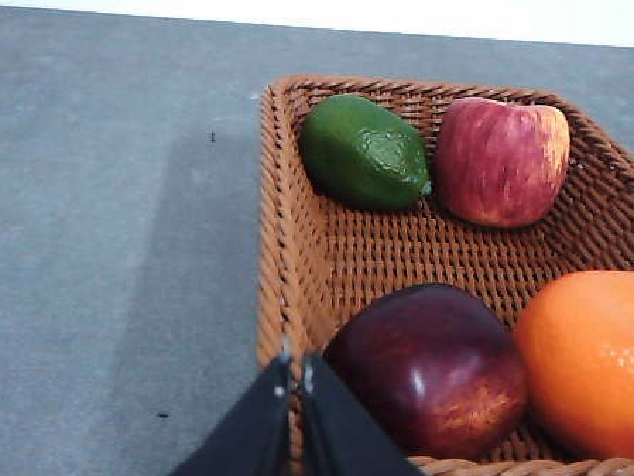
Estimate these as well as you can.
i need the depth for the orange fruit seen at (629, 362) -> 21 centimeters.
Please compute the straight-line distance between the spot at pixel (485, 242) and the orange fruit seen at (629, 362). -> 16 centimeters.
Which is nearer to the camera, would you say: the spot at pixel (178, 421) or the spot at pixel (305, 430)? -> The spot at pixel (305, 430).
